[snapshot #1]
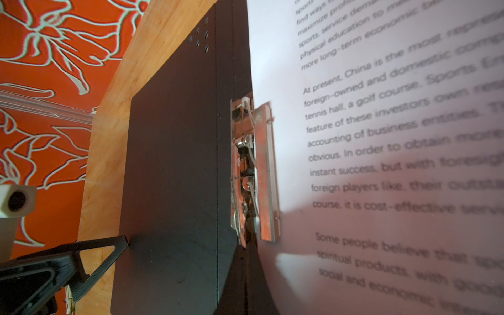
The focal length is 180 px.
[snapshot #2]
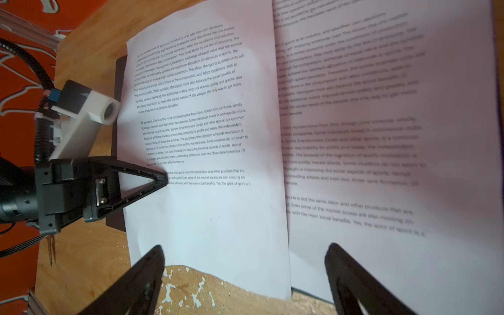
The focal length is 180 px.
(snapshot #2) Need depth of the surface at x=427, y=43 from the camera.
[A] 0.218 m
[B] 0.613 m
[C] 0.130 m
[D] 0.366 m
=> [C]
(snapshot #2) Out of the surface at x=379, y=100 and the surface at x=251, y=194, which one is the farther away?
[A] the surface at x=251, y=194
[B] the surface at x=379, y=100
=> [A]
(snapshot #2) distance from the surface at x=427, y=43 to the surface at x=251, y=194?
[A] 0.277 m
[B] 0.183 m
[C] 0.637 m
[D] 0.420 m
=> [B]
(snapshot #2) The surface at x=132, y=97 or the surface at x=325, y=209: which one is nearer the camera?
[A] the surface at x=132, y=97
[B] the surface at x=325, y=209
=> [B]
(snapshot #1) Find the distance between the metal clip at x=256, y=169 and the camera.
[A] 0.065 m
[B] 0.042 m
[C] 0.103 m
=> [C]
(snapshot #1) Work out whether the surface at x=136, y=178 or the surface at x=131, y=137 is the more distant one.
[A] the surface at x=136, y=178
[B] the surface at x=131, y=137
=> [B]
